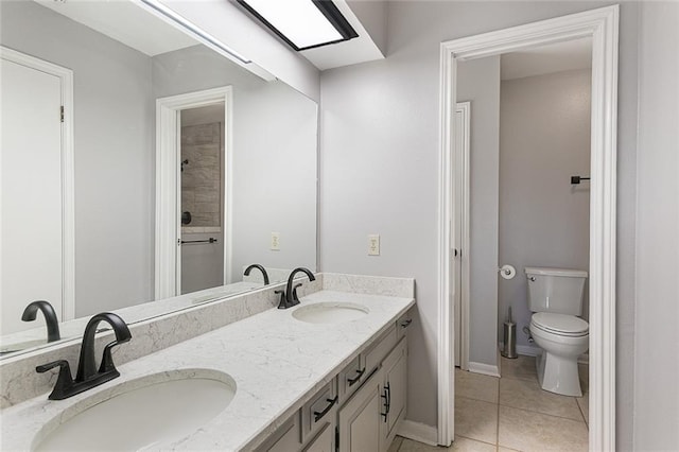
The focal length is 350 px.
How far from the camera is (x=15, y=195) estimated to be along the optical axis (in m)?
0.82

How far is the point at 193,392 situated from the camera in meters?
1.00

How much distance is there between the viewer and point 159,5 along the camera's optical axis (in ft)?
3.80

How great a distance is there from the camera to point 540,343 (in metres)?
2.55

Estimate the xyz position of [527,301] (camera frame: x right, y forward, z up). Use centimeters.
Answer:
(170, 312, -68)

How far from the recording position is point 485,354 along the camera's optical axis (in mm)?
2770

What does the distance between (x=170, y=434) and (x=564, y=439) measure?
2087 millimetres

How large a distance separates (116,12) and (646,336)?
2.08 meters

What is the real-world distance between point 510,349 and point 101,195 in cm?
328

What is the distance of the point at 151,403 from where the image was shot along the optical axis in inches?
37.3

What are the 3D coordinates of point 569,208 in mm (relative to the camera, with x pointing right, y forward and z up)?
(2029, 3057, 155)

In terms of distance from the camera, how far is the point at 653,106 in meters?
1.23

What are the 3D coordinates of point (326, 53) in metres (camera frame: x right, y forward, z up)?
(-0.07, 1.92, 0.96)

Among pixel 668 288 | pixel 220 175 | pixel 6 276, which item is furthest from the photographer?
pixel 220 175

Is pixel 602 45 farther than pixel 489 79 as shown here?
No

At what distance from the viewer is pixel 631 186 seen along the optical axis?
1.48 m

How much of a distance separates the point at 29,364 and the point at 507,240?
3380 mm

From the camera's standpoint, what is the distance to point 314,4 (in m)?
1.48

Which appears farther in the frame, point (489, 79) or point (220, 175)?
point (489, 79)

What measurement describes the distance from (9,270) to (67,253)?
0.15 meters

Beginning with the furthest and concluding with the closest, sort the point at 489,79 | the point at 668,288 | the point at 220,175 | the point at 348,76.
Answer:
the point at 489,79
the point at 348,76
the point at 220,175
the point at 668,288

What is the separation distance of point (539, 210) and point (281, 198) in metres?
2.47

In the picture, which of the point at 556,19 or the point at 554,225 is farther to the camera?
the point at 554,225
